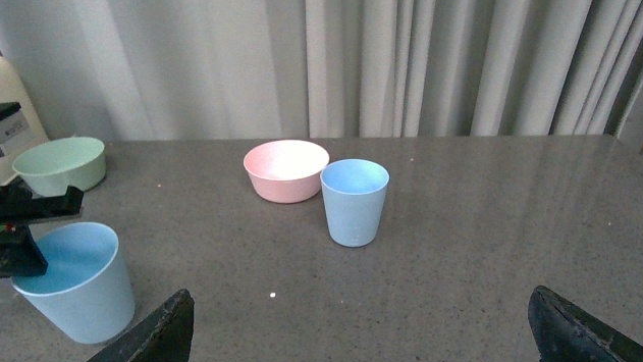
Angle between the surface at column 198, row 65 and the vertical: 4°
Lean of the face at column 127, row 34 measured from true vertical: 2°
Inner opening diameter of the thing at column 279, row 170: 12.1 centimeters
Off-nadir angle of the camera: 60°
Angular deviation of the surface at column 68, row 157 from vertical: 54°
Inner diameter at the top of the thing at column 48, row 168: 12.3 centimeters
